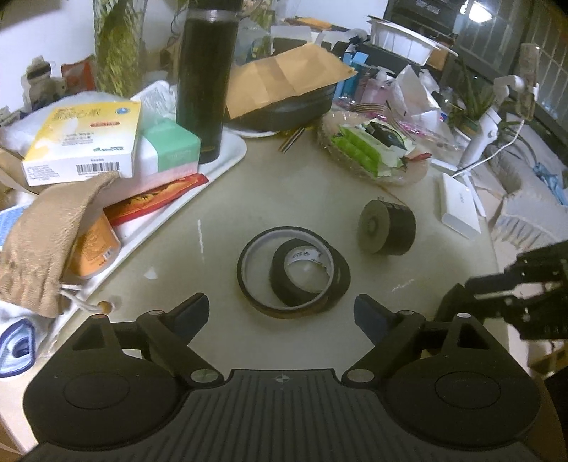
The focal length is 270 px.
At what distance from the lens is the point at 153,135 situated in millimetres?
251

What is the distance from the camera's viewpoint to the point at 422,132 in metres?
0.562

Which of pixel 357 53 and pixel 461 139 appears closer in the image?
pixel 357 53

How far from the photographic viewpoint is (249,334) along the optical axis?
0.201 meters

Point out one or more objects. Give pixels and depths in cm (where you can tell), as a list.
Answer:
- white box (460, 210): 36.7 cm
- black cylinder (387, 232): 24.6 cm
- cloth pouch (46, 227)
- black flask (208, 82): 25.9 cm
- white tray (227, 160): 32.4 cm

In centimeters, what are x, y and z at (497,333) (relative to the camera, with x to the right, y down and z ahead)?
(28.4, 12.7, 24.1)

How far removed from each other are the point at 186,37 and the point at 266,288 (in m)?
0.279

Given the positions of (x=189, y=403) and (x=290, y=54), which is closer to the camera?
(x=189, y=403)

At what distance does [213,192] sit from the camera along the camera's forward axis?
30.4cm

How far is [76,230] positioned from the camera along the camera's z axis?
139 mm

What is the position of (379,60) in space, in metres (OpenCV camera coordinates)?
(0.289, -0.518, 0.611)

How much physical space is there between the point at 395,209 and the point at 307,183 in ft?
0.447

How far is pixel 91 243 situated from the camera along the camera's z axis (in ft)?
0.542

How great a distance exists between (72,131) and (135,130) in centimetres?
6.6

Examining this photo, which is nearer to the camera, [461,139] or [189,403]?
[189,403]

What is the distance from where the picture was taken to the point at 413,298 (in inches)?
10.10

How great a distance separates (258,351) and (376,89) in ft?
2.162

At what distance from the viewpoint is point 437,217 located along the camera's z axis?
0.374 metres
